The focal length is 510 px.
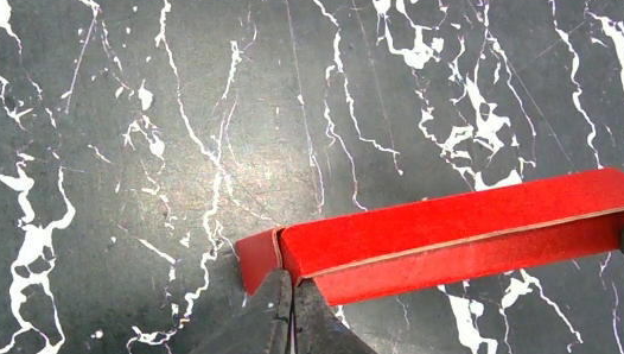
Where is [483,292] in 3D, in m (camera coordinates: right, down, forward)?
(0.085, 0.057, 0.251)

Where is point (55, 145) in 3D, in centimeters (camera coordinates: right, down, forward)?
(-10.6, -1.3, 21.0)

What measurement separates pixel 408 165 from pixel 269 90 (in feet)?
0.247

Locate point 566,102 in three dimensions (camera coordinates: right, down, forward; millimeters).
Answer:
(137, -39, 283)

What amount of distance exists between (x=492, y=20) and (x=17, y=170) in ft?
0.786

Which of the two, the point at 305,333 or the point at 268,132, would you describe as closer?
the point at 305,333

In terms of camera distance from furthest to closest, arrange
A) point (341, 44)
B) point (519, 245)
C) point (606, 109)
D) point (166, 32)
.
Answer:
1. point (606, 109)
2. point (341, 44)
3. point (166, 32)
4. point (519, 245)

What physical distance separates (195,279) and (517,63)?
19.9 cm

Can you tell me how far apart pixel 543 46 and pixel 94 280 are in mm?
254

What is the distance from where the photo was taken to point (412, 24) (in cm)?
26.5

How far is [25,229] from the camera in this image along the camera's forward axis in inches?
7.95

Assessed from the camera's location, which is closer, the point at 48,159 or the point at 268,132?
the point at 48,159

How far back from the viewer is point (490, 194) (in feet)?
0.551

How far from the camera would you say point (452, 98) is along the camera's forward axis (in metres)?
0.264

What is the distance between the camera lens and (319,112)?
24.4 cm

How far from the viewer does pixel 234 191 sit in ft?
0.745

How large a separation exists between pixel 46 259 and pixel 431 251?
151 millimetres

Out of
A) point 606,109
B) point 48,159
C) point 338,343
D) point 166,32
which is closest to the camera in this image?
point 338,343

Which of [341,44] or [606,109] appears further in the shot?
[606,109]

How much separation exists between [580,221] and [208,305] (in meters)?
0.146

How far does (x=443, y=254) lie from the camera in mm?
158

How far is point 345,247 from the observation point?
14.1 cm

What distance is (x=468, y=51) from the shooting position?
27.1 cm
